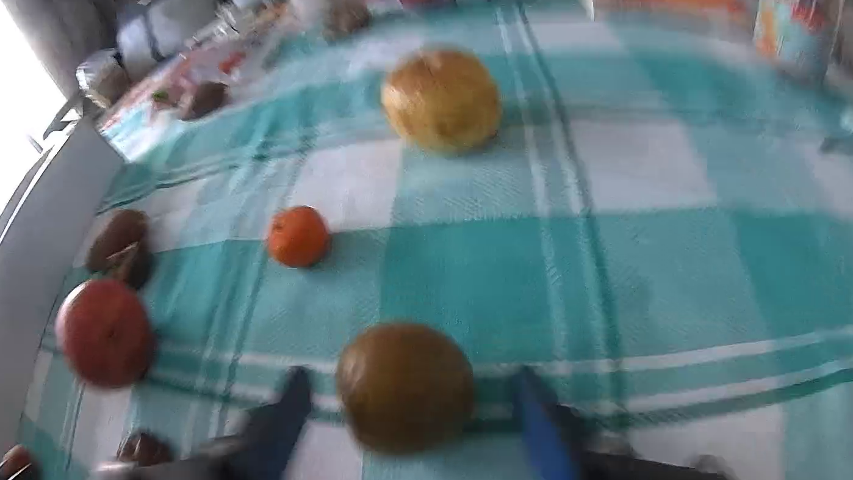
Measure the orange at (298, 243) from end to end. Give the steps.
True span ≈ 3.1 cm
Edges: (287, 209), (306, 266)
Span in pixels = √((306 - 287)² + (266 - 209)²) = 60 px
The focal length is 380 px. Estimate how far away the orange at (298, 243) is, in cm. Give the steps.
Depth = focal length × true span / span in pixels = 380 × 3.1 / 60 = 19.6 cm
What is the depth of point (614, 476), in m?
0.063
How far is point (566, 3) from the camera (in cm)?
29.1
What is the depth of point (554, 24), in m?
0.269
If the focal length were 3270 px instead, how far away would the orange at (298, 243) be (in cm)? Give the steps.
Depth = focal length × true span / span in pixels = 3270 × 3.1 / 60 = 168.9 cm
